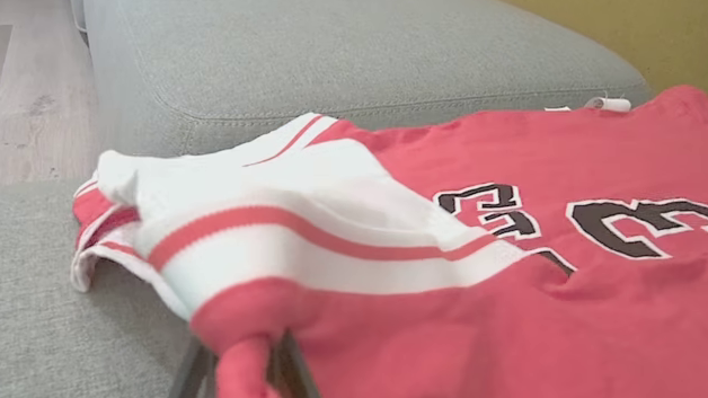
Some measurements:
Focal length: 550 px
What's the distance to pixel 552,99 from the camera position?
23.5 in
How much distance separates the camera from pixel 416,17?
25.9 in
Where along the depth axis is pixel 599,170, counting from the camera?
12.2 in
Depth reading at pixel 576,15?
32.6 in
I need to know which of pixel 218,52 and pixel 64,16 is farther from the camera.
pixel 64,16
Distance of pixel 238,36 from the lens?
22.4 in
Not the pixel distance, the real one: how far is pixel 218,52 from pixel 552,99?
12.8 in
